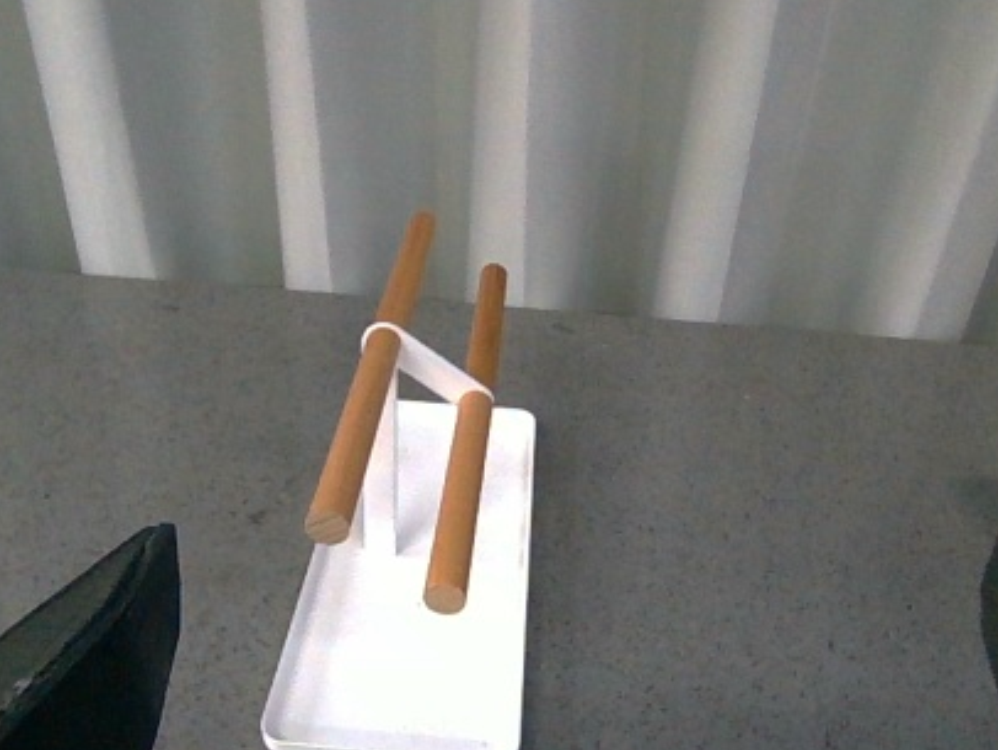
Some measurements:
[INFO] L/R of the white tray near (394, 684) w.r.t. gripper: Left
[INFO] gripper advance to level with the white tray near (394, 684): 8.6 inches
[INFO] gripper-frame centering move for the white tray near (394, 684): Left 1.8 inches; down 10.4 inches
